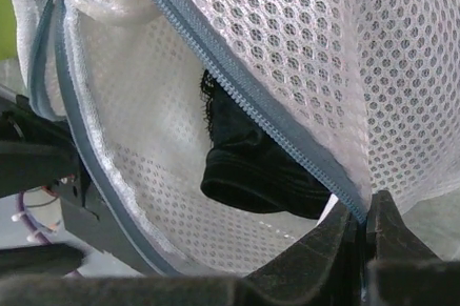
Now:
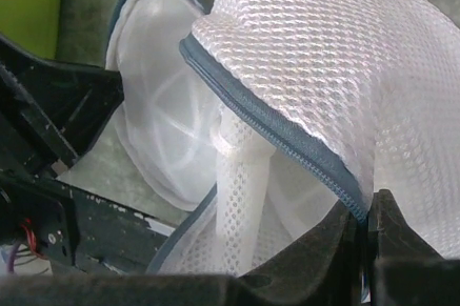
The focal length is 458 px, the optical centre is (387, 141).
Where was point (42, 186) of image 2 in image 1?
[56, 124]
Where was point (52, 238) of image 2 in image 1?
[64, 179]
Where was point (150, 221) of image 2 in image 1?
hidden
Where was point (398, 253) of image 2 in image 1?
on the gripper
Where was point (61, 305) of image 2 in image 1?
on the gripper
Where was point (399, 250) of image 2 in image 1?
on the gripper
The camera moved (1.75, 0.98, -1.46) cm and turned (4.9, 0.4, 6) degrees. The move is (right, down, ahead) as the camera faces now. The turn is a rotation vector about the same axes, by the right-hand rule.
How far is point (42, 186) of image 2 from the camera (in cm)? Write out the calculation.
Match in image 1: (56, 124)
Lens distortion: small
Corrected for the turn = (56, 124) rotated by (-4.9, -0.4, -6) degrees = (52, 198)
Disparity in y = 198 − 186 = 12 px
Pixels from centre = 198 − 141 = 57 px
Depth = (focal length × move down − pixels from centre × move ahead) / disparity = (458 × 0.98 − 57 × (-1.46)) / 12 = (448.84 − (-83.22)) / 12 = 532.06 / 12 = 44.3 cm
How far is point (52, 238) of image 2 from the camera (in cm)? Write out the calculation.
Match in image 1: (64, 179)
Lens distortion: too large to triangulate
Depth ≈ 43.2 cm
